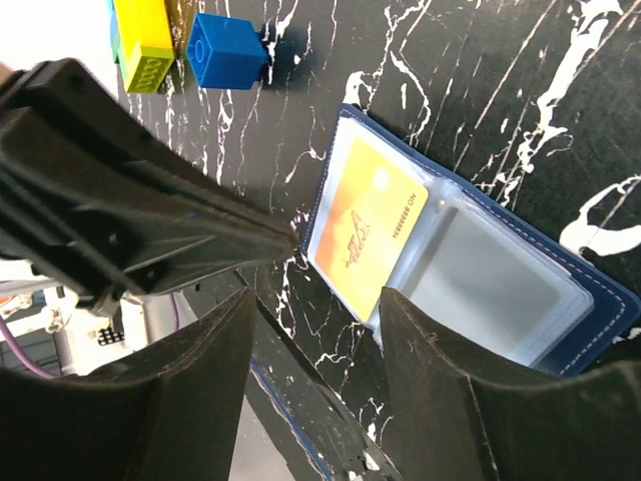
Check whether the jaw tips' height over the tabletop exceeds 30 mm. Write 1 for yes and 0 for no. 1
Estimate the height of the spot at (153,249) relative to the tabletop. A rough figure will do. 105 mm
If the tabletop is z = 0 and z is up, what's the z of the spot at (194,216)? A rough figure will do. 92 mm
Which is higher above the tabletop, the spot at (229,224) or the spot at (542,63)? the spot at (229,224)
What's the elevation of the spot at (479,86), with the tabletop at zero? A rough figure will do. 0 mm
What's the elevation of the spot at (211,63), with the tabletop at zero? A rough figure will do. 40 mm
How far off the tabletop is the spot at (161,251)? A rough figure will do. 103 mm
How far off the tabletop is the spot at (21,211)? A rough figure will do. 152 mm
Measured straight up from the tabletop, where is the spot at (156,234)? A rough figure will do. 104 mm
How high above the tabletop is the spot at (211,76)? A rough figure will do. 37 mm
